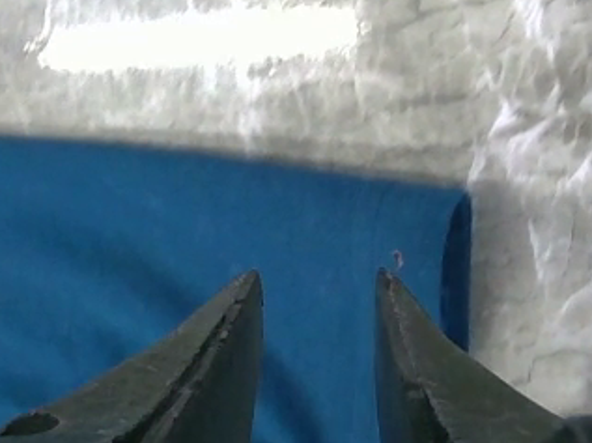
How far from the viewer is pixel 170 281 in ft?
0.774

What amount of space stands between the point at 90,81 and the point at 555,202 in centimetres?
14.6

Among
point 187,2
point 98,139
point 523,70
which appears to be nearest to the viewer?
point 523,70

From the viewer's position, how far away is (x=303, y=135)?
8.30 inches

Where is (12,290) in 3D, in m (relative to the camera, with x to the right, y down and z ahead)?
(-0.100, 0.024, 0.266)

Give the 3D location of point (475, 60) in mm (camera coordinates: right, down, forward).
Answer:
(47, -42, 187)

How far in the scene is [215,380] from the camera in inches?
3.84

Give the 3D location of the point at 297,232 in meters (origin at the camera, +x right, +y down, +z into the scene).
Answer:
(0.001, 0.003, 0.213)

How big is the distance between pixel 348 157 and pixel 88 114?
3.46 inches

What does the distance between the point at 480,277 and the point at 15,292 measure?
0.534 feet

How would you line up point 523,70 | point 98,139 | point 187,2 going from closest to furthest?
1. point 523,70
2. point 187,2
3. point 98,139

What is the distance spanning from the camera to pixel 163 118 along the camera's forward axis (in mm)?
228

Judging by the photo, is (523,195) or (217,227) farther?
(217,227)

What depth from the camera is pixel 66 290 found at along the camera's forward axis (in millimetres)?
255

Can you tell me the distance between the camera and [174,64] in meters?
0.221

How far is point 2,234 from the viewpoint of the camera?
0.260 metres

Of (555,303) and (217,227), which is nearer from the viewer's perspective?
(555,303)

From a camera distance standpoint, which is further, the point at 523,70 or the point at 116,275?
the point at 116,275

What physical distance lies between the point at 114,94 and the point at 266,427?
11.5cm

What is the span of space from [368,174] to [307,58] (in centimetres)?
3.7

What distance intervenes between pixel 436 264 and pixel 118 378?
11.7 cm

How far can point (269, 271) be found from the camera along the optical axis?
0.220 metres

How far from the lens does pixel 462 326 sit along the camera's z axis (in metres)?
0.203
